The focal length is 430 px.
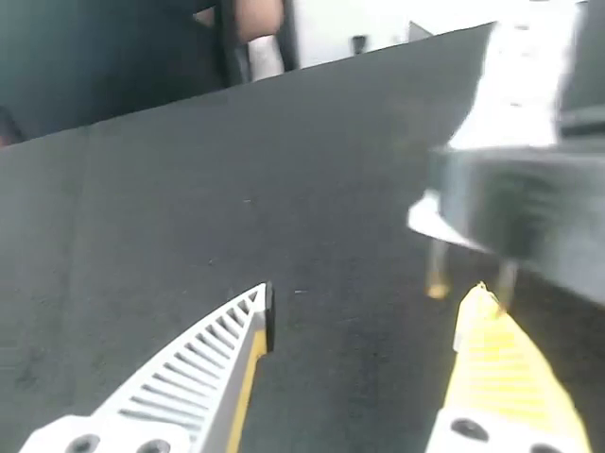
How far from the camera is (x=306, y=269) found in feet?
0.832

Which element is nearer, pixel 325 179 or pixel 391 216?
pixel 391 216

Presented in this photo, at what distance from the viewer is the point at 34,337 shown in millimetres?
242

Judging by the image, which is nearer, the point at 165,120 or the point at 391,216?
the point at 391,216

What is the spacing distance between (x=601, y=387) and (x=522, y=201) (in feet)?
0.580

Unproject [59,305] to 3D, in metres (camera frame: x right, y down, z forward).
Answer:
(-0.138, 0.050, 0.255)

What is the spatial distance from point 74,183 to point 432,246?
26.9 centimetres

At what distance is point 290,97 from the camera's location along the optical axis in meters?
0.391

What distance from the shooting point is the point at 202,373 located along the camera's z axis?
3.58 inches

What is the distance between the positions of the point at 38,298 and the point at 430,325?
0.228m

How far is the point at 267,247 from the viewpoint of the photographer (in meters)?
0.269

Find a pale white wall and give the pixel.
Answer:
(378, 24)

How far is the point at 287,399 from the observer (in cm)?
20.3

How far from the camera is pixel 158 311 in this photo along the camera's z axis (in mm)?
244

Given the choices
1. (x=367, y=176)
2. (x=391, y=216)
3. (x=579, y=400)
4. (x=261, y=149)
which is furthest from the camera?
(x=261, y=149)

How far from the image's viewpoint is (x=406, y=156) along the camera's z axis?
1.035 feet

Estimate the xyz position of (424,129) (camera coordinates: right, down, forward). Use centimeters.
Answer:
(10.3, -7.1, 33.6)

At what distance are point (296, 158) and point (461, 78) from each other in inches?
6.81
